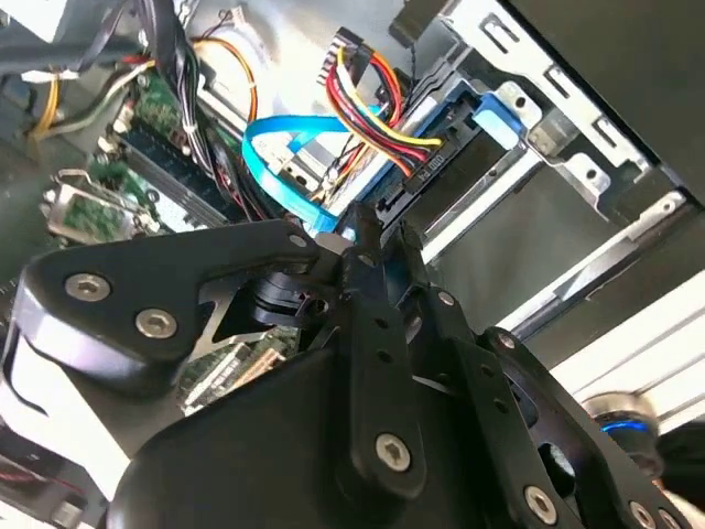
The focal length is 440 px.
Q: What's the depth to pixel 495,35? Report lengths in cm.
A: 12.5 cm
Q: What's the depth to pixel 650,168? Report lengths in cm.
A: 13.7 cm
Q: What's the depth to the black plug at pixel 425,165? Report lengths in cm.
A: 15.1 cm
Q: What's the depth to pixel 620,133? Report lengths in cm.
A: 13.2 cm
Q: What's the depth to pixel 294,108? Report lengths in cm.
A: 30.6 cm
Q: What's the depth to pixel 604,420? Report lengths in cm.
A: 37.5 cm
